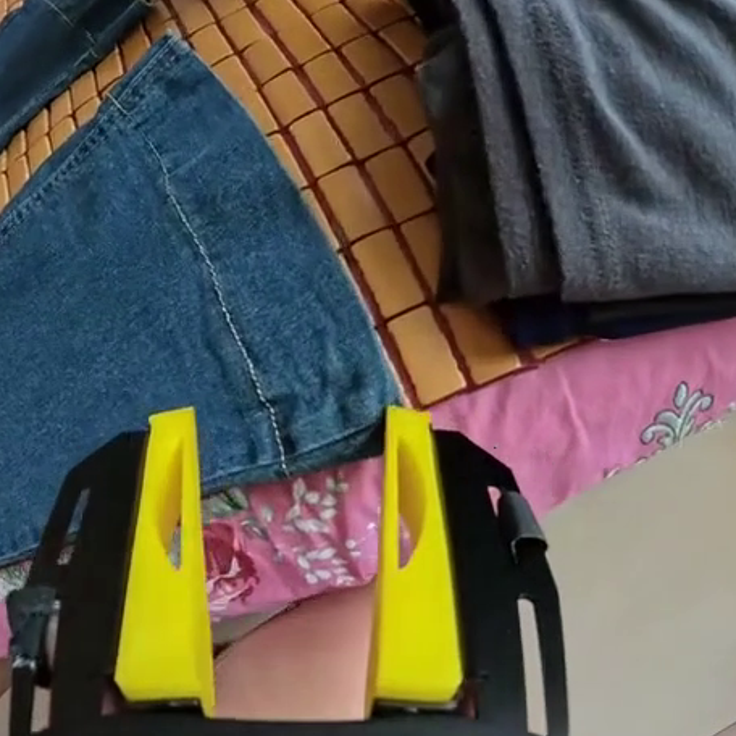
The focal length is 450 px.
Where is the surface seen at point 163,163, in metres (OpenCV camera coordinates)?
(-0.112, -0.120, 0.230)

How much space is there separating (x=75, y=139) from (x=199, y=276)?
154 mm

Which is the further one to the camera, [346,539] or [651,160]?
[346,539]

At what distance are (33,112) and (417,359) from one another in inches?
14.34

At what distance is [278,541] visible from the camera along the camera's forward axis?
0.21 metres

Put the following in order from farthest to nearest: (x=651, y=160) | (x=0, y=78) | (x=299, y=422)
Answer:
(x=0, y=78) → (x=299, y=422) → (x=651, y=160)

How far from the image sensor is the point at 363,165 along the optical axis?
220 mm

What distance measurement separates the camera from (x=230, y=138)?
0.741 feet

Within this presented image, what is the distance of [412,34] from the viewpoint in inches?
9.02

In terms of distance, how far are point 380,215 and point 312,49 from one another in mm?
127

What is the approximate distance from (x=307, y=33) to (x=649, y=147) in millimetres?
213

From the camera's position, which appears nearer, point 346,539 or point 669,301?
point 669,301

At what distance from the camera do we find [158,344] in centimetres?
21.2

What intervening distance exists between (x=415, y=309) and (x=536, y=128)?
0.301 ft

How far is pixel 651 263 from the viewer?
0.14 m

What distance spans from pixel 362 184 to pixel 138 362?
0.477ft

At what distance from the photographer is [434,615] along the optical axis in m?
0.07

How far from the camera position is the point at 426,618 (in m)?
0.07

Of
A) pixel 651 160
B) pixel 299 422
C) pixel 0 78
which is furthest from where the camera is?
pixel 0 78

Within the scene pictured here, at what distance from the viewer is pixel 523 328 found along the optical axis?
7.05 inches

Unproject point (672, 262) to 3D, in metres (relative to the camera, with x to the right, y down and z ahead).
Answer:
(0.109, -0.039, 0.143)

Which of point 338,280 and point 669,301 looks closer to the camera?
point 669,301

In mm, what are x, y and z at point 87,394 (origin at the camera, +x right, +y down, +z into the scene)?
(-152, 12, 217)
